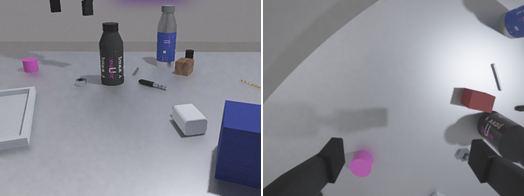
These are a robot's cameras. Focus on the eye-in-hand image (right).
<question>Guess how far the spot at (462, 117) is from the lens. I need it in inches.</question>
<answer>Close to 10.0 inches.</answer>
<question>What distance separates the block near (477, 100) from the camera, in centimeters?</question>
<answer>Approximately 21.6 centimeters.</answer>
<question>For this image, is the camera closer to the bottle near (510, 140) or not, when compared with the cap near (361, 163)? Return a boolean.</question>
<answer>True</answer>
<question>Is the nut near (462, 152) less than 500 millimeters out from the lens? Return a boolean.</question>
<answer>True</answer>
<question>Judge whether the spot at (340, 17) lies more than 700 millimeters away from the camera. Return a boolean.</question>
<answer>True</answer>
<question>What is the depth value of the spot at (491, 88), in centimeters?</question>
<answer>About 24.3 centimeters from the camera.</answer>
